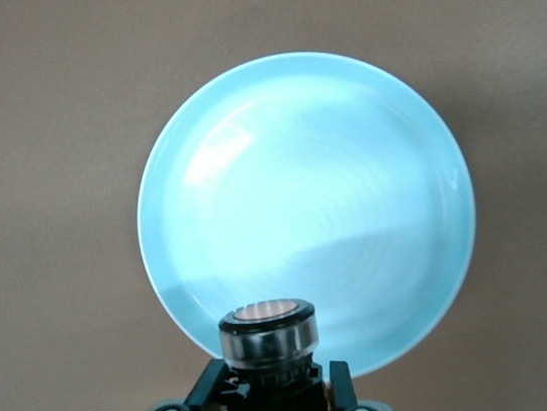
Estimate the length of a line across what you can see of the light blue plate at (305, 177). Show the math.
Real size: about 18.3 cm
Opposite edges: (141, 186), (473, 232)
Size in pixels = sqrt((473 - 141)^2 + (232 - 186)^2) = 335 px
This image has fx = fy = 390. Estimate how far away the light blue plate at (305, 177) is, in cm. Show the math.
Depth = focal length * real size / size in pixels = 390 * 18.3 / 335 = 21.3 cm
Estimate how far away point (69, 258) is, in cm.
24.2
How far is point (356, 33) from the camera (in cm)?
20.6
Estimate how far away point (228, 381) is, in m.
0.147
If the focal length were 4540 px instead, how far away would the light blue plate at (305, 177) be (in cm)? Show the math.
Depth = focal length * real size / size in pixels = 4540 * 18.3 / 335 = 248.0 cm
